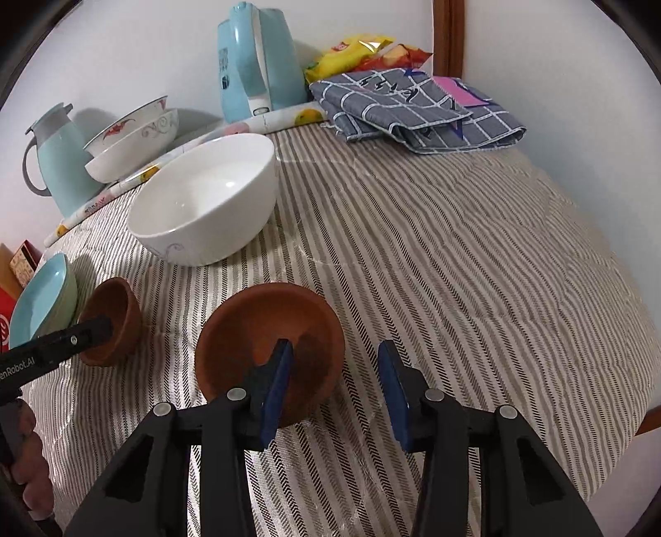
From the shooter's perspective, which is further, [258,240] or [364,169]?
[364,169]

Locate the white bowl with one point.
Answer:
(207, 203)

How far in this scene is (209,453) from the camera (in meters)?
0.049

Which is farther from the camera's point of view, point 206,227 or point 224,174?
point 224,174

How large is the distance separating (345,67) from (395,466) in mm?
508

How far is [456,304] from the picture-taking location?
0.146 meters

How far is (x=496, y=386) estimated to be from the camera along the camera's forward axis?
0.115 m

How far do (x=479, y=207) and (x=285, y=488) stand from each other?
0.832 ft

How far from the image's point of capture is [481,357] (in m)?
0.126

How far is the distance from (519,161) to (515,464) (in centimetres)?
36.7

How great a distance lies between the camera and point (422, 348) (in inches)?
5.22

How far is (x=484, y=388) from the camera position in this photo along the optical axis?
0.379 ft

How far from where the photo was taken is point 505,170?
236 mm

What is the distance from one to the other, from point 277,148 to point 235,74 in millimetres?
158

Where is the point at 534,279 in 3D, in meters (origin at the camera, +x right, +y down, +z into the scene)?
(0.152, -0.002, 0.151)

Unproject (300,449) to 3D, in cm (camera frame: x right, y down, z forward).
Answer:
(-1.8, 8.4, 10.7)

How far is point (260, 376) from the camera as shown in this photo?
0.280 feet

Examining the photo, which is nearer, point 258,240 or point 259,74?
point 258,240
